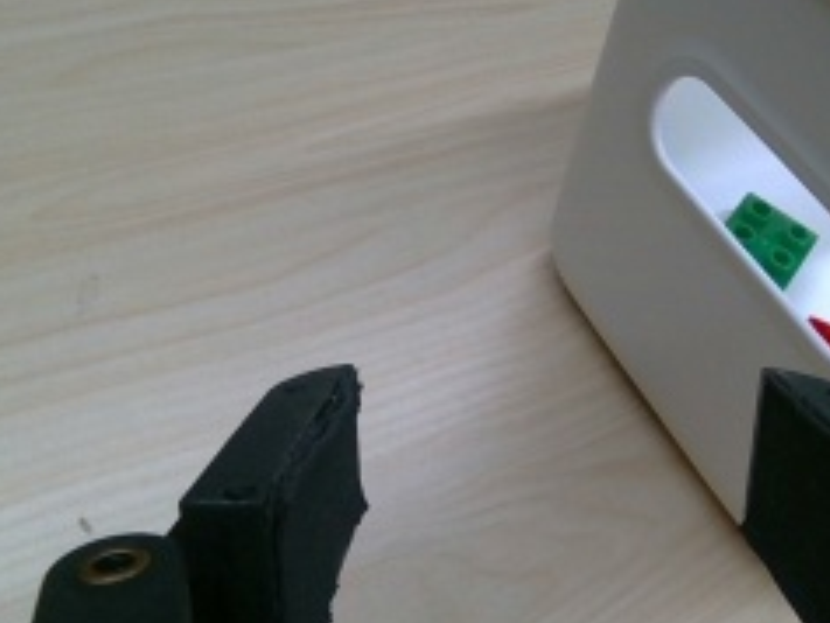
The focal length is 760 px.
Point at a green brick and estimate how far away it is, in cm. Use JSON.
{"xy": [775, 239], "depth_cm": 28.6}
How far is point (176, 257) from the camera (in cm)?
26.0
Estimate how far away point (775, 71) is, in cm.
15.8
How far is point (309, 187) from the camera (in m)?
0.287
